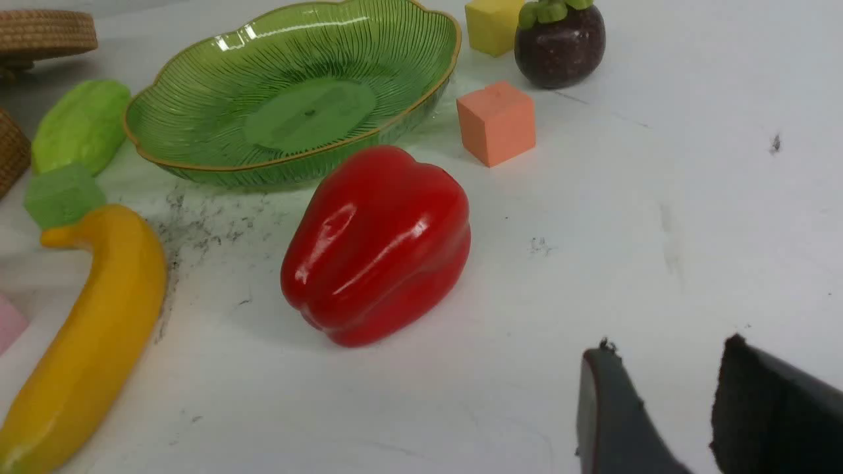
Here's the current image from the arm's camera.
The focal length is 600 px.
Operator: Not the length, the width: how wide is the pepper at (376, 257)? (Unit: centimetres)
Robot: Roughly 7.7 cm.
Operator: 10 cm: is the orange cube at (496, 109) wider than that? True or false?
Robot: false
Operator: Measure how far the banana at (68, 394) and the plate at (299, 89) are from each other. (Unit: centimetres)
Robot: Somewhere around 31.4 cm.
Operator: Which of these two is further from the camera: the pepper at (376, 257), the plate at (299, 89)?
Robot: The plate is the more distant one.
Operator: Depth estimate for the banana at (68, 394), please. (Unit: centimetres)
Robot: Close to 26.4 cm.
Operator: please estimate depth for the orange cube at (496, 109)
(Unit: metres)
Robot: The depth is 0.362 m.
